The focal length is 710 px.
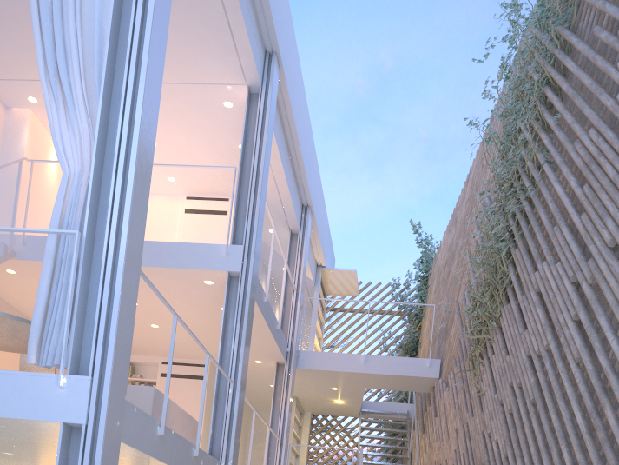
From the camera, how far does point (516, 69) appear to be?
205 inches

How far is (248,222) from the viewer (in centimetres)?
474

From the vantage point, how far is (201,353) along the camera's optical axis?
627 cm

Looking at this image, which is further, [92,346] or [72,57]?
[72,57]

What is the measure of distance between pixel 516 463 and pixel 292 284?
351cm

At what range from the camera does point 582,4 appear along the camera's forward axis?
3856 millimetres

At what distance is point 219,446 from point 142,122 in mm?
2078

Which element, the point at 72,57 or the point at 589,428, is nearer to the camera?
the point at 589,428

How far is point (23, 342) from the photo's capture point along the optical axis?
11.0 feet

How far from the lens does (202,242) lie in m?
6.22

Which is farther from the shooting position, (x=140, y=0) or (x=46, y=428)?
(x=140, y=0)

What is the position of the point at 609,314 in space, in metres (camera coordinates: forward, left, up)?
(2.61, -1.06, -0.27)

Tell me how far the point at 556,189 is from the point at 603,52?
1.67 ft

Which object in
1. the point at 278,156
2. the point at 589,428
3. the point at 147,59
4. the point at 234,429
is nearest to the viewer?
the point at 589,428

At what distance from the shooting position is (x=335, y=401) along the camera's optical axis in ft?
24.3

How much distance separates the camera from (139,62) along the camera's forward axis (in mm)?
2952

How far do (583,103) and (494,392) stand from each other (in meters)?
1.43

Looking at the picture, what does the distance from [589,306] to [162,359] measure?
175 inches

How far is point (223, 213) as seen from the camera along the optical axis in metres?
6.31

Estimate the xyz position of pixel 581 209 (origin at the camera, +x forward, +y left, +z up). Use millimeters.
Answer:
(3236, -1123, 82)

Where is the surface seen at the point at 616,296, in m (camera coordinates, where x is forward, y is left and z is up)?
(2.41, -0.99, -0.20)

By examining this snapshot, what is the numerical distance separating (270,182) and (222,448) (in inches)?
98.5

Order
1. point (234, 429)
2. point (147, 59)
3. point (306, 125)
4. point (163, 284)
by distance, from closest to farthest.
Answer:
point (147, 59) → point (234, 429) → point (163, 284) → point (306, 125)
